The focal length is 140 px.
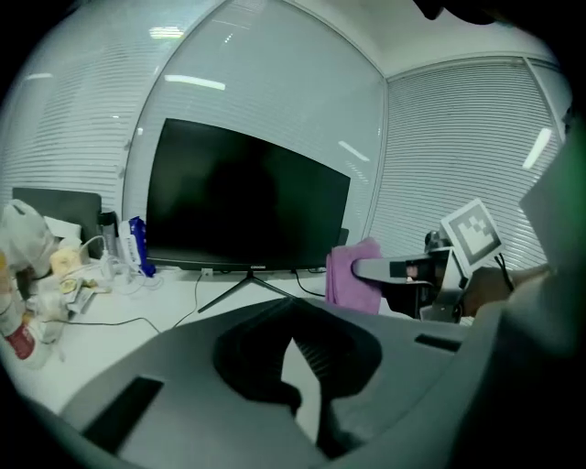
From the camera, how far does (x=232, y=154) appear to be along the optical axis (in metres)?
0.294

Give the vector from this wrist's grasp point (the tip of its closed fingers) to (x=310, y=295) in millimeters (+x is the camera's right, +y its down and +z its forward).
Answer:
(60, 180, 385)

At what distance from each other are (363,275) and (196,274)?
1.703 ft

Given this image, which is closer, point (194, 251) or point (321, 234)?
point (194, 251)

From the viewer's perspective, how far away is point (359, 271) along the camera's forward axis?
0.179 metres

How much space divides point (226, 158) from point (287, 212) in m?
0.218

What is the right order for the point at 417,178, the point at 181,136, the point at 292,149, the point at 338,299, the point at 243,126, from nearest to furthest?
the point at 338,299 < the point at 181,136 < the point at 243,126 < the point at 292,149 < the point at 417,178

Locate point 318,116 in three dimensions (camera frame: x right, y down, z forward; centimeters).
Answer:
(11.8, -54.9, 52.9)

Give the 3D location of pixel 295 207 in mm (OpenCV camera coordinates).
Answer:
(7, -79, 407)

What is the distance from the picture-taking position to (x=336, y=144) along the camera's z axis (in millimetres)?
614

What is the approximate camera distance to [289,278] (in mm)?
578

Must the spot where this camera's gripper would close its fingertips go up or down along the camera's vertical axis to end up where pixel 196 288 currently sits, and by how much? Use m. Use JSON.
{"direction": "down", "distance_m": 0.116}

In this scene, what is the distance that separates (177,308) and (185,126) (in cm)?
44.6

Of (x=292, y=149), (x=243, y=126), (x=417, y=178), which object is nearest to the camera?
(x=243, y=126)

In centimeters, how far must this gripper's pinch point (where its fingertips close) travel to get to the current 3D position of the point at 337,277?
10.2

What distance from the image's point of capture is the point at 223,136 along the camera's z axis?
273 mm

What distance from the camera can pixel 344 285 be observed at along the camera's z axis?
0.604ft

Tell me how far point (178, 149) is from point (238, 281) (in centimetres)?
43.6

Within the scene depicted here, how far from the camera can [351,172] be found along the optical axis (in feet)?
2.319

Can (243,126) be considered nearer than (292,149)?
Yes

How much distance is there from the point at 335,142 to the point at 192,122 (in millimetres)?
621

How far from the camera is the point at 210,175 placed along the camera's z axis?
284mm

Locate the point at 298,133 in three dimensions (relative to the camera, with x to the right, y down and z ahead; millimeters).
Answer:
(21, -428, 512)

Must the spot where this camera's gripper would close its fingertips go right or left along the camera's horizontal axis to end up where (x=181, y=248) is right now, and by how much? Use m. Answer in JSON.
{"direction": "left", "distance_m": 0.282}

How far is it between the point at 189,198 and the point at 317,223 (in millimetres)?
374

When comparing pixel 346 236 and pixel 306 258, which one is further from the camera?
pixel 346 236

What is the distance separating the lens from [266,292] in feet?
1.466
